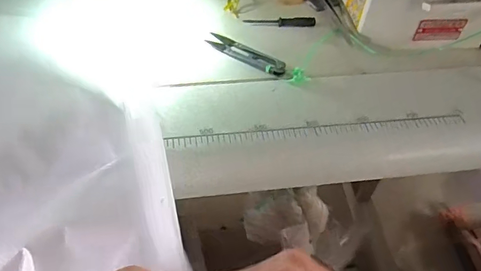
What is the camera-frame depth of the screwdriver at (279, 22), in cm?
48.4
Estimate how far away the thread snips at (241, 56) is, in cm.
44.7
